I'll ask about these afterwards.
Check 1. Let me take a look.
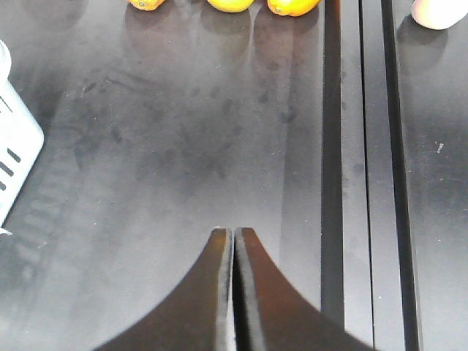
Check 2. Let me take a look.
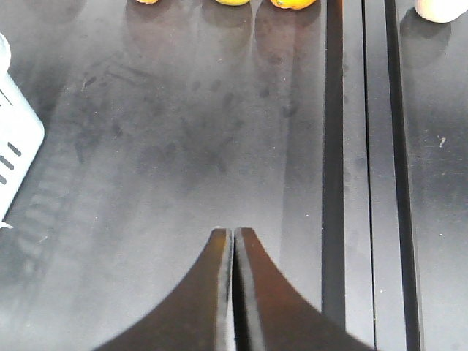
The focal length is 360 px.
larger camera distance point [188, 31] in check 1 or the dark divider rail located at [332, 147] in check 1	point [188, 31] in check 1
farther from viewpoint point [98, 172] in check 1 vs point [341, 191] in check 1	point [98, 172] in check 1
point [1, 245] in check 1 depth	379 millimeters
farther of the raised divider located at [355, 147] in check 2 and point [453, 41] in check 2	point [453, 41] in check 2
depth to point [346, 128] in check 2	369 millimeters
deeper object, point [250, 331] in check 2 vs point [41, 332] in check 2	point [41, 332] in check 2
